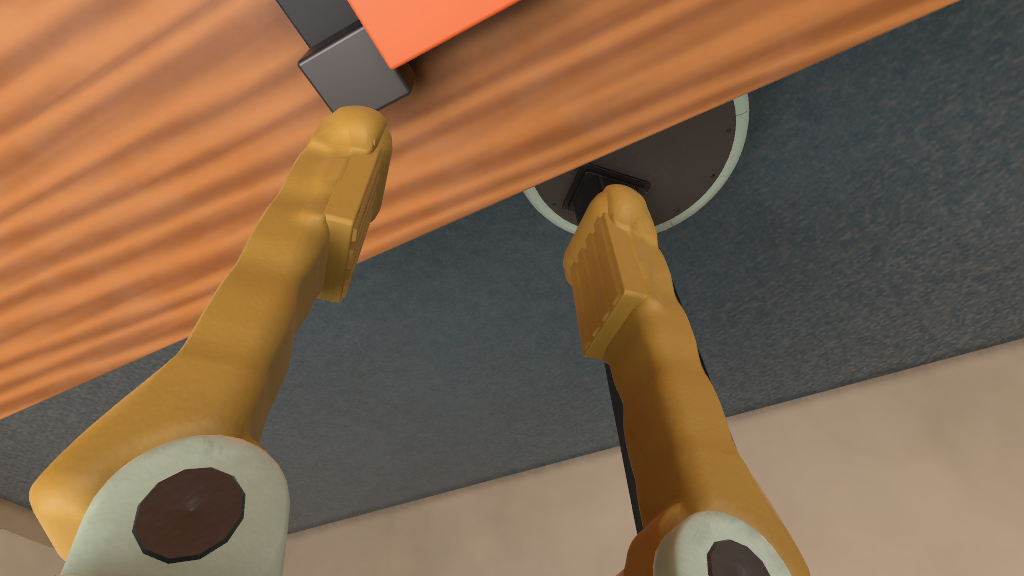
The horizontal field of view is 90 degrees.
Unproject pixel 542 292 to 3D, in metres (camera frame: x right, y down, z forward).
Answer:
(0.084, 0.012, 1.423)

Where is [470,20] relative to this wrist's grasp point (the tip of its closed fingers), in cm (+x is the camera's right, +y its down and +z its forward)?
(-1.0, -8.7, 7.8)

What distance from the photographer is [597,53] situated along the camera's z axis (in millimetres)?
267

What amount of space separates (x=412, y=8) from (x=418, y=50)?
1.6 cm

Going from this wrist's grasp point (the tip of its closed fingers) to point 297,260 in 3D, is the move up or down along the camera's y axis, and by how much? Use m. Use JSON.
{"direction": "down", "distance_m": 0.018}

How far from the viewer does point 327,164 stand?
104 mm

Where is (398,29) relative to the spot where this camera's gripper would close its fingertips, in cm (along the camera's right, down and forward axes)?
(-4.0, -8.5, 8.0)

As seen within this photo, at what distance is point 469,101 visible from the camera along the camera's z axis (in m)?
0.282

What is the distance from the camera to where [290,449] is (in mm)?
1923

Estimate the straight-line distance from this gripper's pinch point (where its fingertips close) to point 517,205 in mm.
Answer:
1117

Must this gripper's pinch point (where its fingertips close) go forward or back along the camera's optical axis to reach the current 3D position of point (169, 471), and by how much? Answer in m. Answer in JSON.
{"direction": "back", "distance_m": 0.081}

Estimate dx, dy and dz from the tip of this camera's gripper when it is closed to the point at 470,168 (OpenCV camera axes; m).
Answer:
(-0.018, -0.049, 0.175)

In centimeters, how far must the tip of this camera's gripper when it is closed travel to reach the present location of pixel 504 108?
17.0

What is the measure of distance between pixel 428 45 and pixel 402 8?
0.017 m

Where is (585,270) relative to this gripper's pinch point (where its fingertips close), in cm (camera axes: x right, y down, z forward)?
(2.5, 1.8, -0.5)

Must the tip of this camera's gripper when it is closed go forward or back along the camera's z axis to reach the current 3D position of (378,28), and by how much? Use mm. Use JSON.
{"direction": "forward", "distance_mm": 79}

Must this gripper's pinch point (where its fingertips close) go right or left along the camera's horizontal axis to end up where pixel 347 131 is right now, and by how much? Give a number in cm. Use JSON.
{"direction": "left", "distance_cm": 2.9}

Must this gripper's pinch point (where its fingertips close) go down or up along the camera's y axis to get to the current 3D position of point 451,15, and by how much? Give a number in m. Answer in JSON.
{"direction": "up", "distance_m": 0.089}

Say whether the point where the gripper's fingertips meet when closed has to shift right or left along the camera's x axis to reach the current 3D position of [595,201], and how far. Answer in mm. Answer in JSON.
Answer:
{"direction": "right", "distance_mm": 28}

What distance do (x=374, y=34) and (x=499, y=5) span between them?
5.3 cm
